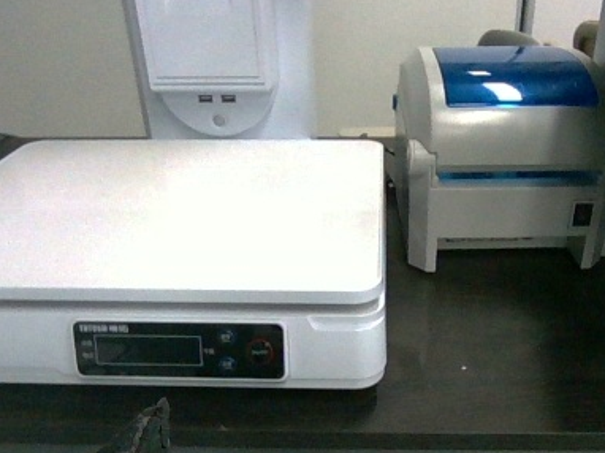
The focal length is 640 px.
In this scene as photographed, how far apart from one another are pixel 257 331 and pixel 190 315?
1.63 inches

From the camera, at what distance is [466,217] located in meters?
0.55

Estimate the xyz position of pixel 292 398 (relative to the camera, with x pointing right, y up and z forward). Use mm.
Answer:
(-7, -117, 426)

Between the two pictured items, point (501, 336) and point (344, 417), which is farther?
point (501, 336)

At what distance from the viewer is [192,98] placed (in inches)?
27.31

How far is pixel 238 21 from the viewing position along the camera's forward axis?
63.4 cm

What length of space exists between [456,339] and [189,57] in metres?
0.38

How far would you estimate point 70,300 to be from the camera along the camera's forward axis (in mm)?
400

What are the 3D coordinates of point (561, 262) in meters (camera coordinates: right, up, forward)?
(0.242, -0.033, 0.579)

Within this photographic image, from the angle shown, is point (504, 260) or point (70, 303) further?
point (504, 260)

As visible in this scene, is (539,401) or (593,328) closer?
(539,401)

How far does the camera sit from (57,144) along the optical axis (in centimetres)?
65.6

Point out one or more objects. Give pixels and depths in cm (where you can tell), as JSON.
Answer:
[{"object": "checkout", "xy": [510, 363], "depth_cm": 45.0}, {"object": "scale", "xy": [148, 225]}]

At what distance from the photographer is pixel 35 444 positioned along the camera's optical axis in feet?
1.36

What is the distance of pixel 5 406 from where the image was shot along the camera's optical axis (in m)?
0.43

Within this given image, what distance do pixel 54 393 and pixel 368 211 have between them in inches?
10.05

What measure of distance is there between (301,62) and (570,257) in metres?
0.34

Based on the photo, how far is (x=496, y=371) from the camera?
1.455 feet
